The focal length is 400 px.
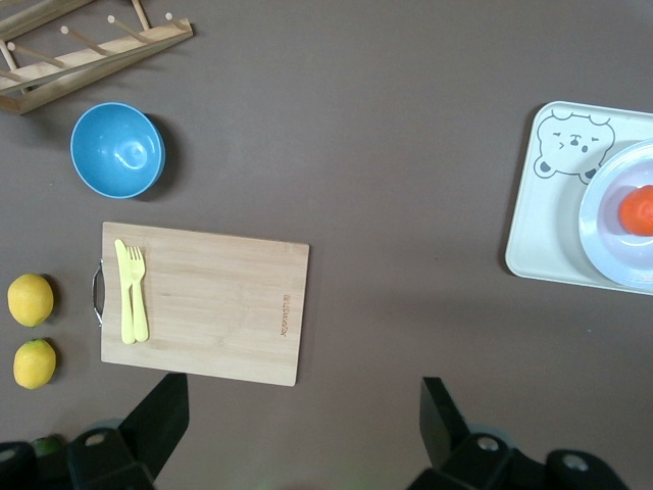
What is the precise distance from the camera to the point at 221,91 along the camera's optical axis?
23.47 inches

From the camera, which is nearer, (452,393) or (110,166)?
(110,166)

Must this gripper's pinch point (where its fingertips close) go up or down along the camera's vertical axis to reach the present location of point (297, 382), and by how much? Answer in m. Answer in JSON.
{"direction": "down", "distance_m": 0.161}

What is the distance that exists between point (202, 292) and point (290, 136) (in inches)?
11.11

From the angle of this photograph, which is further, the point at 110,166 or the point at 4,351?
the point at 4,351

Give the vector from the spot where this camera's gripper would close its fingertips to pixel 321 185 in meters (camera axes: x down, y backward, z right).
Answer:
(-0.161, -0.448, -0.002)

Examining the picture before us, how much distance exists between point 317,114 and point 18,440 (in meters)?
0.769

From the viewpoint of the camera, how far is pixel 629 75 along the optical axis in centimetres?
57.2

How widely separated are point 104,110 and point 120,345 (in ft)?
1.217

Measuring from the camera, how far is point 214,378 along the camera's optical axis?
0.666 m

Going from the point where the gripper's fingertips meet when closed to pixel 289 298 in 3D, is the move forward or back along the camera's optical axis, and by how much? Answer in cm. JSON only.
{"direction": "forward", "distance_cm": 46.4}

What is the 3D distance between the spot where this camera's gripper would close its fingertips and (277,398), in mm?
545

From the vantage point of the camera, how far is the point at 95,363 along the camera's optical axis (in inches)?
26.42

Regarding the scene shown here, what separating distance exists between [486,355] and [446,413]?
579 millimetres

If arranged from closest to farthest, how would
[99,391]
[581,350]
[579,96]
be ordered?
[579,96] → [581,350] → [99,391]

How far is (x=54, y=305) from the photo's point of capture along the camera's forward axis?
65.8 centimetres

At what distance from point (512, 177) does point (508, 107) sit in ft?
0.337

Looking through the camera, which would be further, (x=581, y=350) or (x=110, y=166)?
(x=581, y=350)

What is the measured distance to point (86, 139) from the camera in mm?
572

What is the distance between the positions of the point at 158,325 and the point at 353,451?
1.292 ft

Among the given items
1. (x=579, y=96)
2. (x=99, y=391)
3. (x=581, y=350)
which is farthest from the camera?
(x=99, y=391)

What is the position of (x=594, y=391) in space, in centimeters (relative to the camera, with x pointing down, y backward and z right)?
(23.4, -64.4, 43.5)

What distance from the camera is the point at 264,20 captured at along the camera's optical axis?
1.896 feet

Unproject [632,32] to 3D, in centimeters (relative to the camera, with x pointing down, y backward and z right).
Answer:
(-31.1, -56.4, 43.3)

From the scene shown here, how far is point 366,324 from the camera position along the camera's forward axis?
2.109ft

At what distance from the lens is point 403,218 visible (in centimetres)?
61.6

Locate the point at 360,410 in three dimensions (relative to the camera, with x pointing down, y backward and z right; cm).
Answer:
(27.3, -66.7, 5.2)
